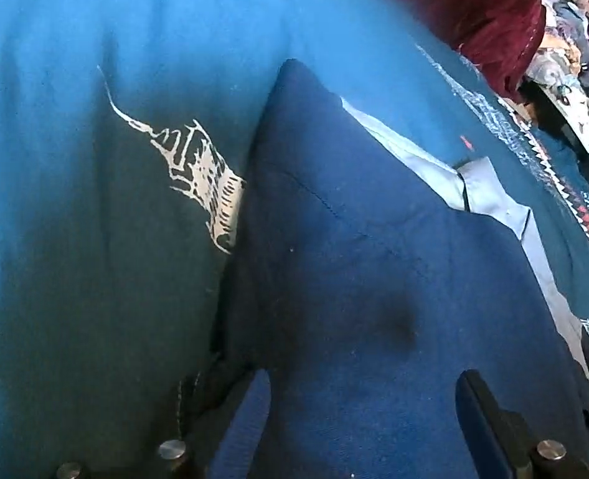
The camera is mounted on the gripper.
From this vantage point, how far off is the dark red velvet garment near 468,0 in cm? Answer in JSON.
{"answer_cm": 109.6}
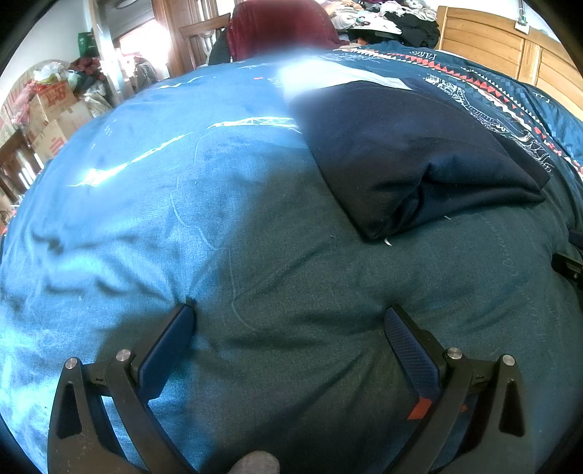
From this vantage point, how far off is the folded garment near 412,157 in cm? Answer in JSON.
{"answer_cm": 9.9}
